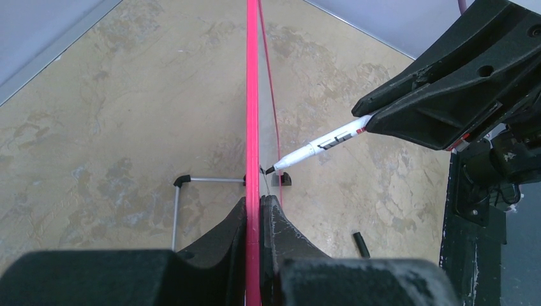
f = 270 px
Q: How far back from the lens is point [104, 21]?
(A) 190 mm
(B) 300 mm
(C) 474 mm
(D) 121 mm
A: (C) 474 mm
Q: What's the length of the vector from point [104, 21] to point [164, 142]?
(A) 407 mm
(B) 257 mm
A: (B) 257 mm
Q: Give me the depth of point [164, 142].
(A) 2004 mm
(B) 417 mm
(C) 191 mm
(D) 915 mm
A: (B) 417 mm
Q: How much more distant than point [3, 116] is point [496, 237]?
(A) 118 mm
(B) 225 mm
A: (A) 118 mm
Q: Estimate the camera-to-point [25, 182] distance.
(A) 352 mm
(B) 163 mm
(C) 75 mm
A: (A) 352 mm
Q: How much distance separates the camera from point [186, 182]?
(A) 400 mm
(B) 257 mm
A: (A) 400 mm
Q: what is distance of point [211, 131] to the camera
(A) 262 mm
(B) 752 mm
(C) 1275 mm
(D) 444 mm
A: (D) 444 mm
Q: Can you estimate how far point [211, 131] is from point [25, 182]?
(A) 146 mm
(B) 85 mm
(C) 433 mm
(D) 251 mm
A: (D) 251 mm
